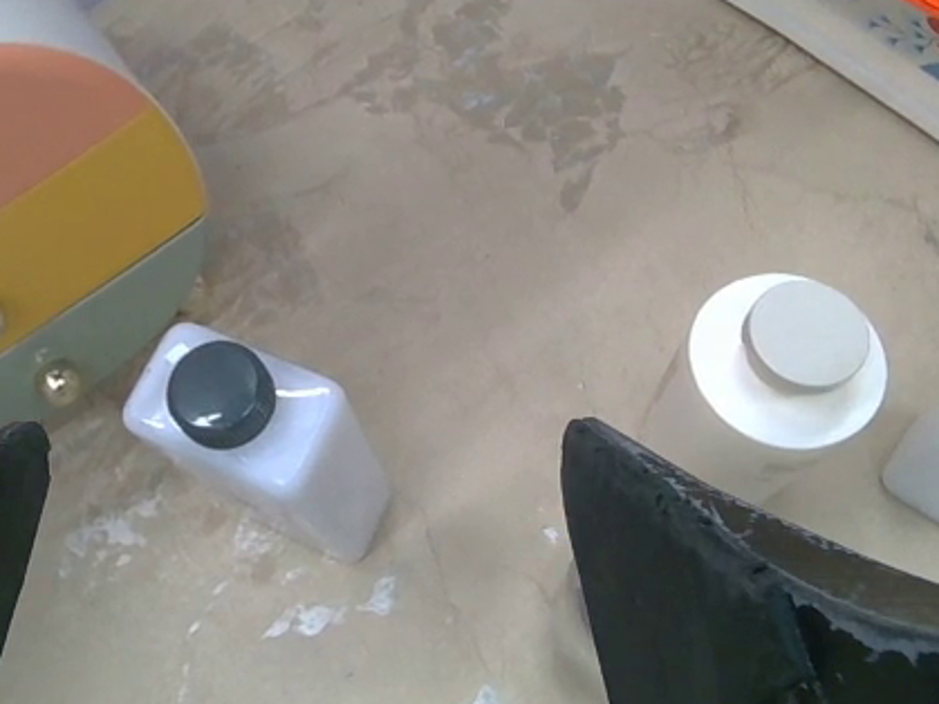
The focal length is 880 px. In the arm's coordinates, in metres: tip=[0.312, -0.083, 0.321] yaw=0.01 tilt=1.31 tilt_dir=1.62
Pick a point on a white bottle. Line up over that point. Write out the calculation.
White bottle: pixel (265, 429)
Going straight down, the gripper lands at: (432, 640)
Error right in the picture ≈ -0.042 m
Error up in the picture ≈ 0.052 m
Picture right, in the arm's axes = (cos(yaw), sin(yaw)) = (cos(0.01), sin(0.01)) = (1.000, 0.010)
Picture up, in the arm's axes = (-sin(yaw), cos(yaw)) = (-0.010, 1.000)
Move = error right × picture right + error up × picture up = -0.042 × (1.000, 0.010) + 0.052 × (-0.010, 1.000) = (-0.043, 0.052) m
Target = tip + move = (0.312, -0.083) + (-0.043, 0.052) = (0.269, -0.031) m
Length of the move = √((-0.043)² + 0.052²) = 0.067 m
Lined up before the move (within 0.02 m)? 0.067 ≥ 0.02, so no
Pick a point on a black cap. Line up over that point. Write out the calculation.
Black cap: pixel (220, 395)
Going straight down, the gripper lands at: (432, 640)
Error right in the picture ≈ -0.054 m
Error up in the picture ≈ 0.060 m
Picture right, in the arm's axes = (cos(yaw), sin(yaw)) = (cos(0.01), sin(0.01)) = (1.000, 0.010)
Picture up, in the arm's axes = (-sin(yaw), cos(yaw)) = (-0.010, 1.000)
Move = error right × picture right + error up × picture up = -0.054 × (1.000, 0.010) + 0.060 × (-0.010, 1.000) = (-0.055, 0.059) m
Target = tip + move = (0.312, -0.083) + (-0.055, 0.059) = (0.257, -0.024) m
Length of the move = √((-0.055)² + 0.059²) = 0.081 m
Lined up before the move (within 0.02 m)? 0.081 ≥ 0.02, so no
